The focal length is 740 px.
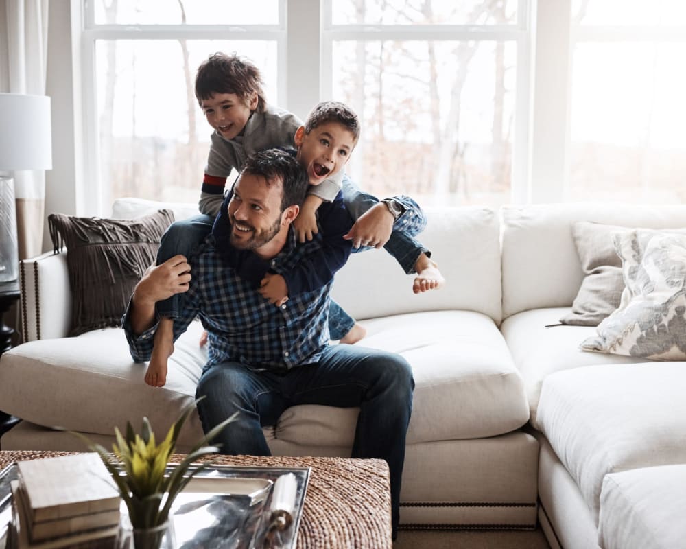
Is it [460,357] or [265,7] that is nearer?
[460,357]

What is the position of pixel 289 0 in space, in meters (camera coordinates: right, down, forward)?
(-0.23, -1.19, 3.22)

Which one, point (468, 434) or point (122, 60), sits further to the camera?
point (122, 60)

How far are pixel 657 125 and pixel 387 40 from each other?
1.27 metres

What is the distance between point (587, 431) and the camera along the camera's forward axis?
1.65 meters

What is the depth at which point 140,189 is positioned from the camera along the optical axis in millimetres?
3504

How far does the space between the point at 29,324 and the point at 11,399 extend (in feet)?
1.00

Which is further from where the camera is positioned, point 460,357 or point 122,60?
point 122,60

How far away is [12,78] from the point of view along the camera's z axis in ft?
10.4

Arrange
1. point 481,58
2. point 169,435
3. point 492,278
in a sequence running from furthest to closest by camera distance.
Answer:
point 481,58 > point 492,278 > point 169,435

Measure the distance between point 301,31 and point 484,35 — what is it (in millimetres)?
821

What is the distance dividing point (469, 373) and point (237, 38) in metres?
2.09

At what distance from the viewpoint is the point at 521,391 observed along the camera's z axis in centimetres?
203

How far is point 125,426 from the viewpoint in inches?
79.4

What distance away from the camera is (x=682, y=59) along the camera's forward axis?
330 centimetres

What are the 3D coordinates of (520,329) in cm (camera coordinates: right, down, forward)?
(62, 19, 258)

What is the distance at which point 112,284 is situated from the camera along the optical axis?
2482 millimetres

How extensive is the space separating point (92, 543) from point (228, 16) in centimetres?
279

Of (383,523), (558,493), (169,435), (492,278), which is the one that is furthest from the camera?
(492,278)

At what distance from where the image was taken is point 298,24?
3.24m

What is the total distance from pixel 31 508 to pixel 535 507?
141 centimetres

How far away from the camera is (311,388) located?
1.99m

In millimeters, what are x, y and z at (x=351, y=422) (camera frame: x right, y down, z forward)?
(23, 394, 1981)
